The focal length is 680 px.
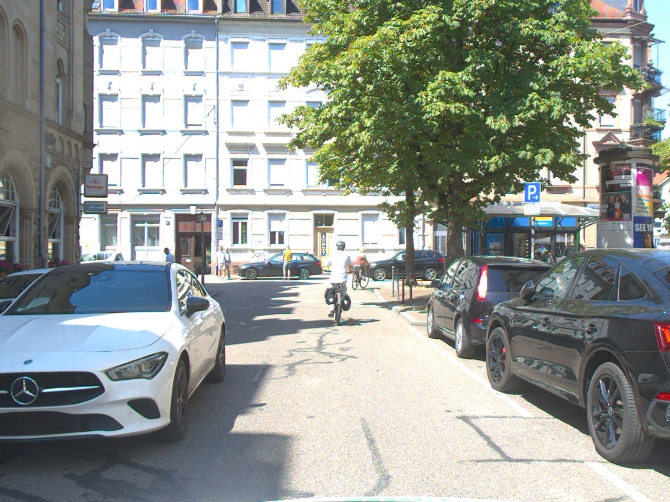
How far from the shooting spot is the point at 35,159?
809 inches

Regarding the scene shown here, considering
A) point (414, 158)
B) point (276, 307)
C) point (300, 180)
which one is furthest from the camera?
point (300, 180)

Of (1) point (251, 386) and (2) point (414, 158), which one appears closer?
(1) point (251, 386)

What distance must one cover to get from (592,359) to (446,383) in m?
2.89

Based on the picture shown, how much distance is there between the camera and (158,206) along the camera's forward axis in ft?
142

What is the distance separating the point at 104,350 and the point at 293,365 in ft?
15.7

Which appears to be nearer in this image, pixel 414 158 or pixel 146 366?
pixel 146 366

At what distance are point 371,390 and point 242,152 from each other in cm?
3698

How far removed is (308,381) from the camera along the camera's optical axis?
821 centimetres

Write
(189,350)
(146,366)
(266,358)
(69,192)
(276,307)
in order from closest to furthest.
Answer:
(146,366) < (189,350) < (266,358) < (276,307) < (69,192)

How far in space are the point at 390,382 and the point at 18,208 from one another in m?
15.7

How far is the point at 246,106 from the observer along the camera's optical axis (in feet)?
143

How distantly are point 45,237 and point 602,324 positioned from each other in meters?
19.4

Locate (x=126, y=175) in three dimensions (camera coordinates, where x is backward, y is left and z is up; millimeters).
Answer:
(-43217, 13164, 4574)

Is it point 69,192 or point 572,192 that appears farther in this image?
point 572,192

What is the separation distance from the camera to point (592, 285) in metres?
5.95

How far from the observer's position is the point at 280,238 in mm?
48943

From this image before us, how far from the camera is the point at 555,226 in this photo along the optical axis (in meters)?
24.6

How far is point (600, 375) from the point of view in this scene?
5.53 meters

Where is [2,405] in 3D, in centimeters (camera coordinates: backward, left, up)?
(-480, 231, -103)

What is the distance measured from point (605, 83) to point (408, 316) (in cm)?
668

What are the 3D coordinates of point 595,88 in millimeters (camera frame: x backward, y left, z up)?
(-15287, -5974, 3555)

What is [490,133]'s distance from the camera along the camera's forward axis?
16492 millimetres
